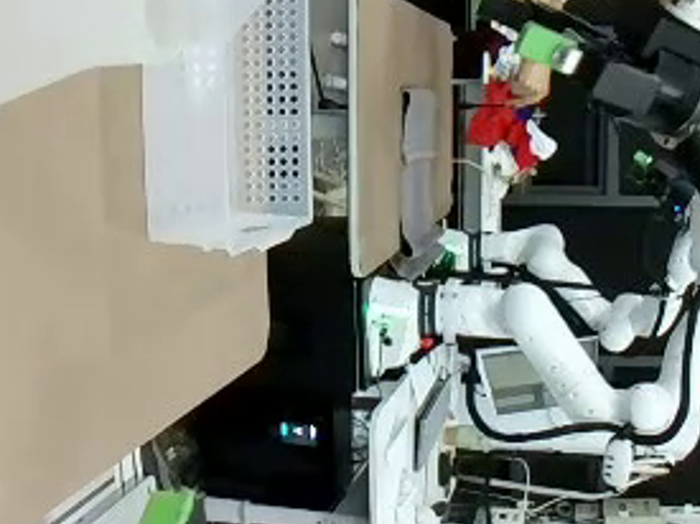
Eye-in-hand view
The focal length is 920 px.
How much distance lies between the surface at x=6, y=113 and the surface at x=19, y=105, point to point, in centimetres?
1.5 centimetres

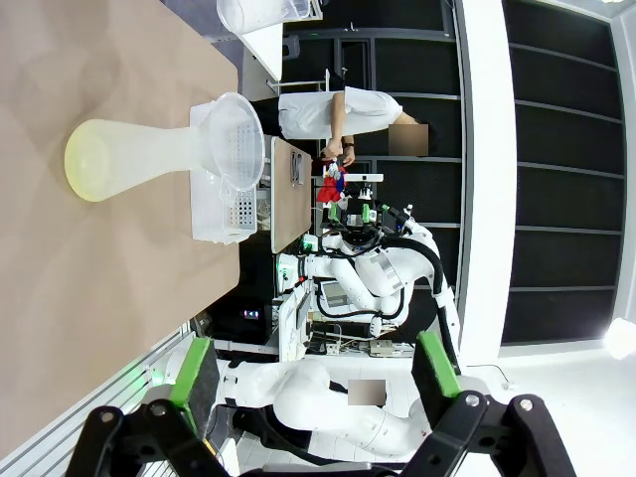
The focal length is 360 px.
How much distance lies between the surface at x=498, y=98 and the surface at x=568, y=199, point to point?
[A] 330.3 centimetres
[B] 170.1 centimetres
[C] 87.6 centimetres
[B]

